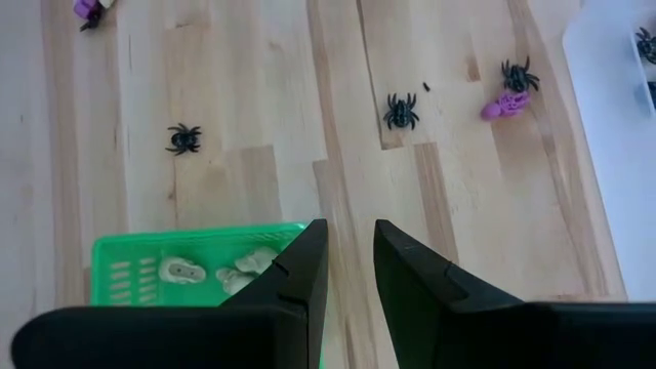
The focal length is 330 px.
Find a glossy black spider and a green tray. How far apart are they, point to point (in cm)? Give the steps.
Glossy black spider: pixel (400, 117), depth ≈ 26.5 cm
Green tray: pixel (128, 255), depth ≈ 24.1 cm
Difference in the image plane ≈ 22.9 cm
Depth difference = 26.5 − 24.1 = 2.4 cm
Distance = √(difference in the image plane² + depth difference²) = √(22.9² + 2.4²) = 23.0 cm
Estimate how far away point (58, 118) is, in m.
0.299
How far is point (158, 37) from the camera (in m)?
0.299
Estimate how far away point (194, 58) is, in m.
0.292
